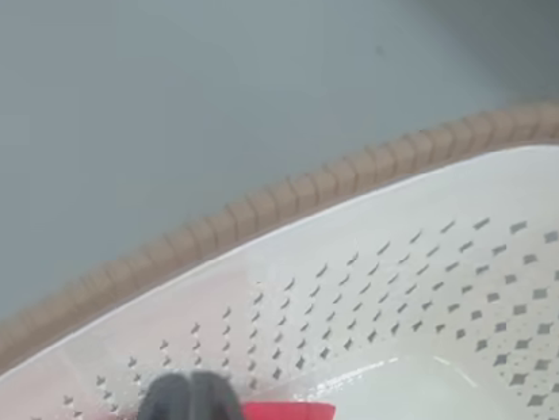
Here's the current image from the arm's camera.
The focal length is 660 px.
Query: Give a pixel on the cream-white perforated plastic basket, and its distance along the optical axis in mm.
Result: (554, 273), 260mm
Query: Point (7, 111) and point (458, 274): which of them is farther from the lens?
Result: point (7, 111)
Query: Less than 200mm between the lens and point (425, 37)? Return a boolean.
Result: False
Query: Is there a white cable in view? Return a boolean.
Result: False
